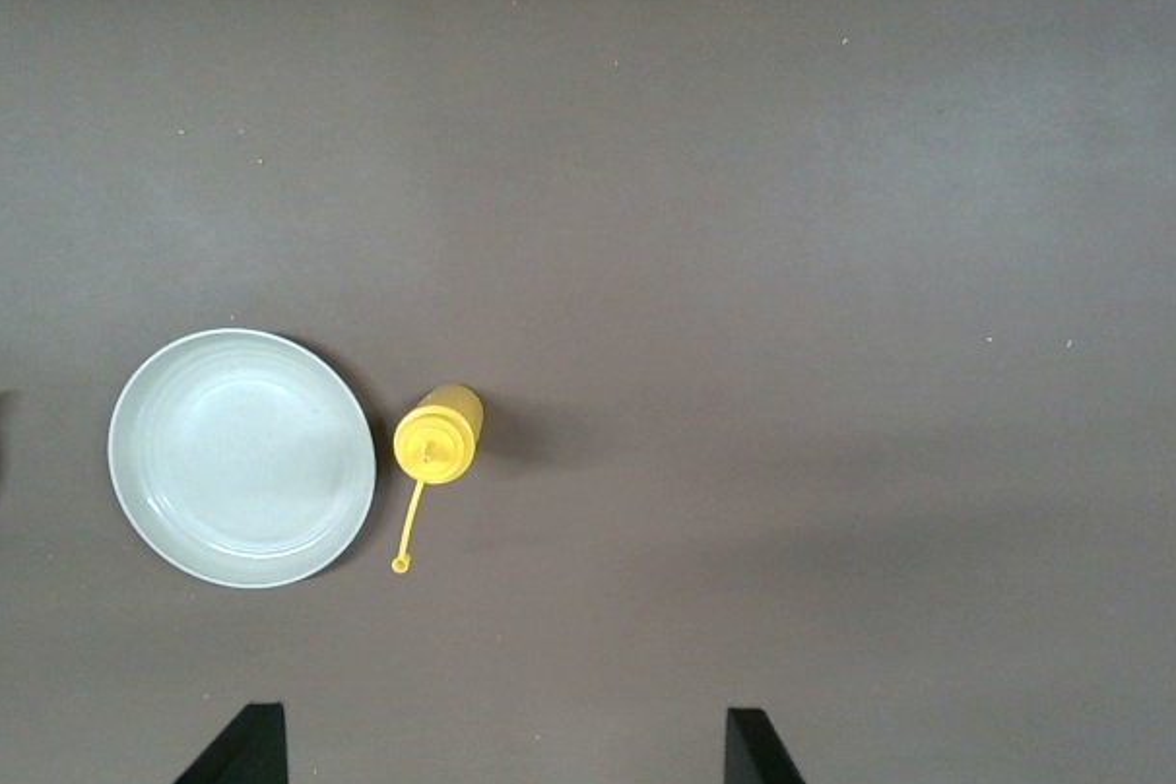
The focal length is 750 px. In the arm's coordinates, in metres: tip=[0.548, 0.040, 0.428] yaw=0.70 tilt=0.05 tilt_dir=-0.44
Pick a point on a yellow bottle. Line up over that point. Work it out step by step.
Yellow bottle: pixel (437, 433)
Where the gripper would land: (531, 440)
Error right in the image ≈ -0.053 m
Error up in the image ≈ 0.027 m
Image right, in the arm's axes = (cos(yaw), sin(yaw)) = (cos(0.70), sin(0.70)) = (0.765, 0.644)
Image up, in the arm's axes = (-sin(yaw), cos(yaw)) = (-0.644, 0.765)
Move = error right × image right + error up × image up = -0.053 × (0.765, 0.644) + 0.027 × (-0.644, 0.765) = (-0.058, -0.013) m
New position = tip + move = (0.548, 0.040) + (-0.058, -0.013) = (0.490, 0.027) m
Length of the move = √((-0.058)² + (-0.013)²) = 0.059 m
Already lined up (within 0.02 m)? 0.059 ≥ 0.02, so no
